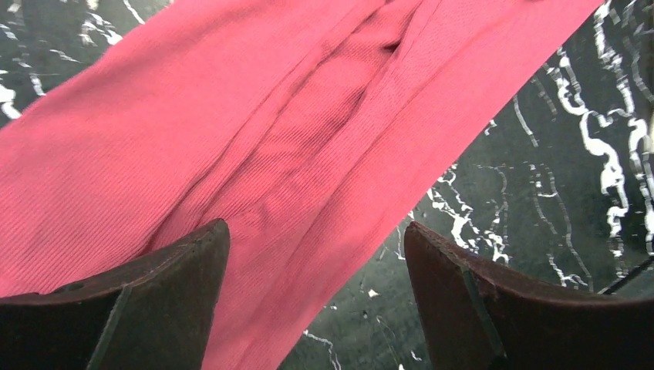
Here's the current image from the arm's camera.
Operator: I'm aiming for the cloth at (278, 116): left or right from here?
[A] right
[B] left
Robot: B
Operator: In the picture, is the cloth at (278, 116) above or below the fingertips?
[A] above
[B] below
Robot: A
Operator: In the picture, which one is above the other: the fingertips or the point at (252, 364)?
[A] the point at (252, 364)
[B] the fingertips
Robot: B
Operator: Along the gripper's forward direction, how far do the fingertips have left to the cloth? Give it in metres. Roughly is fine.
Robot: 0.06 meters
